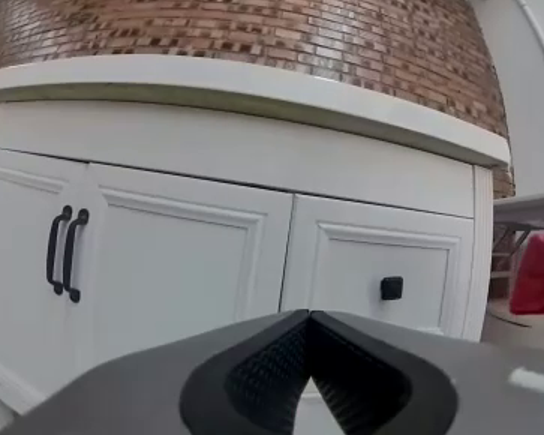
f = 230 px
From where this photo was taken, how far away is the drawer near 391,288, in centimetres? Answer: The depth is 26.6 centimetres.
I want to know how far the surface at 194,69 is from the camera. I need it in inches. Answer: About 9.5 inches from the camera.
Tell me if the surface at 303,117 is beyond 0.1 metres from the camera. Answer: Yep.
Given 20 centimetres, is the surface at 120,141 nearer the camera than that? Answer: Nope.
